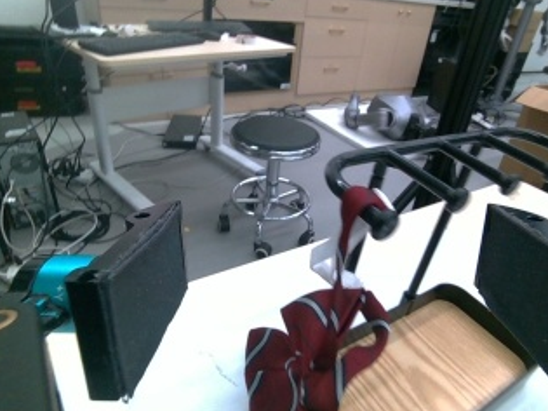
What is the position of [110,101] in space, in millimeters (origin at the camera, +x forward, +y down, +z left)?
(1607, -432, 679)

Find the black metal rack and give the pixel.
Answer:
[456, 168]

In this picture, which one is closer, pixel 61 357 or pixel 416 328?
pixel 61 357

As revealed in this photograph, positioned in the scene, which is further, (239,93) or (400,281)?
(239,93)

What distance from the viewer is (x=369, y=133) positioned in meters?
2.573

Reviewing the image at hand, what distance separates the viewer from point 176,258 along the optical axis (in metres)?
0.093

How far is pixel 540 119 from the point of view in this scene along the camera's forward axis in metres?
1.910

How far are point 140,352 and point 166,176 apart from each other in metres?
1.878

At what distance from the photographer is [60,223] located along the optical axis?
4.799 ft

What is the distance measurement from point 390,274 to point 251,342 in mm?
191

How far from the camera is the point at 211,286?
0.377 m

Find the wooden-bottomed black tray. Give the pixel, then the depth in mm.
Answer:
(430,363), 300 mm

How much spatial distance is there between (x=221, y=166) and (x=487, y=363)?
5.934 ft

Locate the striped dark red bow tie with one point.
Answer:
(317, 343)

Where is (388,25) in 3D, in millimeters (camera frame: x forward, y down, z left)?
(3043, -1480, -944)

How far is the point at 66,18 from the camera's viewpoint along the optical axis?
1.382 meters

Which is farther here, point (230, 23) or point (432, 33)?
point (432, 33)

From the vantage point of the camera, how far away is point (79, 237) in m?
1.417

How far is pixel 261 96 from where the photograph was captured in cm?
279.5

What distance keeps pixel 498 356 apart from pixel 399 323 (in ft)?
0.278
